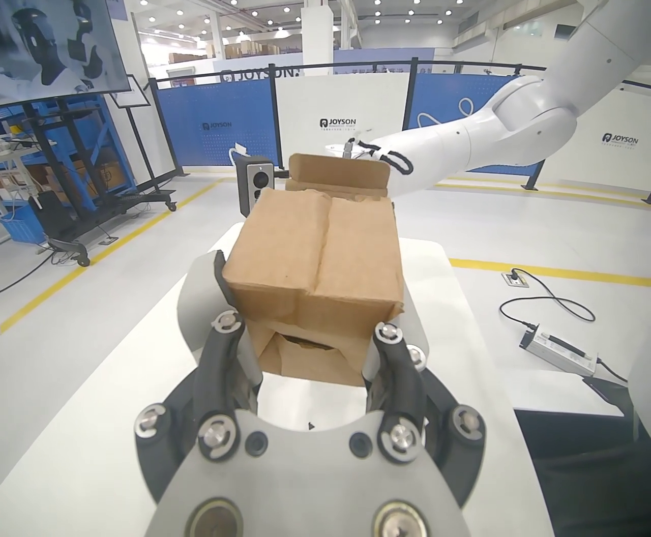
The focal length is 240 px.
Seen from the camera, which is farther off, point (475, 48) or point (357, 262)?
point (475, 48)
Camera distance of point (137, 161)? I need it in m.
2.75 meters
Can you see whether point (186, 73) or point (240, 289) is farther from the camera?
point (186, 73)
